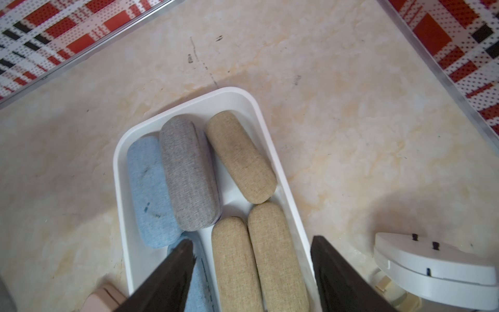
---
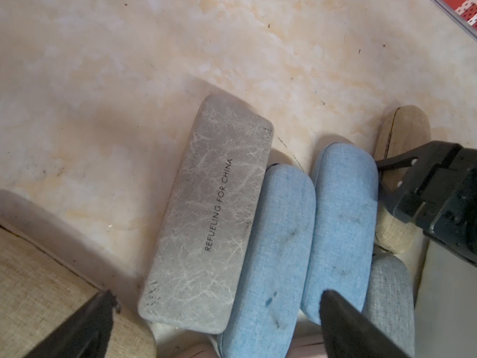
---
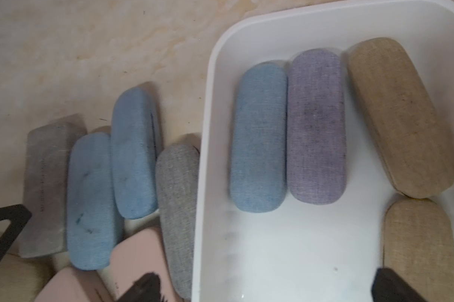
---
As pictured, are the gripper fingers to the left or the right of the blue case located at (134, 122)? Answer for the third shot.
right
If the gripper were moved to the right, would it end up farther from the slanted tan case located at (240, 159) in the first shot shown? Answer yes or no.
yes
